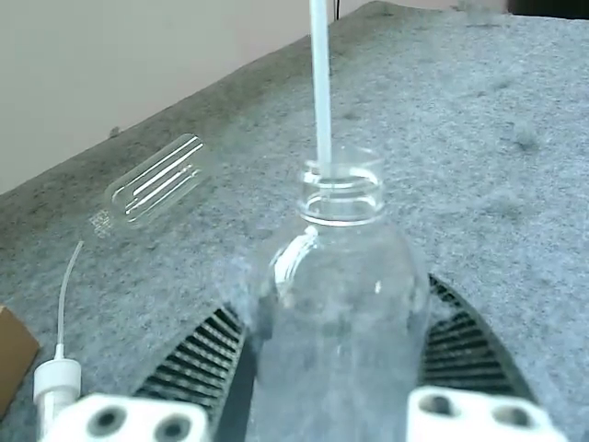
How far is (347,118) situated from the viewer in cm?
42.0

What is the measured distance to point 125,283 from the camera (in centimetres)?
29.8

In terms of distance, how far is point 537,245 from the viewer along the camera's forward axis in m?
0.251

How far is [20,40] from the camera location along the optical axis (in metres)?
0.382

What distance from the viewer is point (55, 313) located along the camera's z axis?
0.944 feet

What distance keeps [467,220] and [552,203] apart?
56 mm

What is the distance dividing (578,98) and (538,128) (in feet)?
0.211

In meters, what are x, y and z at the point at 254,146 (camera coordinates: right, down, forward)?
(-0.040, -0.072, 0.412)

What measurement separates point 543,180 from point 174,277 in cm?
26.9

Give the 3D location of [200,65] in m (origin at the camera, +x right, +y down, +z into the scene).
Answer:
(-0.119, -0.193, 0.525)

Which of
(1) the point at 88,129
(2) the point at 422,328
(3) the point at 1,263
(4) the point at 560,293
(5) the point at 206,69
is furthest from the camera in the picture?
(5) the point at 206,69

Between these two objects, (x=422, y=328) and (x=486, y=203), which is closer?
(x=422, y=328)

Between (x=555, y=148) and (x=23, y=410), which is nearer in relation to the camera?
(x=23, y=410)

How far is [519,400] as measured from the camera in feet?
0.255

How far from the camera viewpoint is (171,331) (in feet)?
0.836

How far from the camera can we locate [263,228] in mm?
313

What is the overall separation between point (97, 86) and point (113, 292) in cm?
26.0
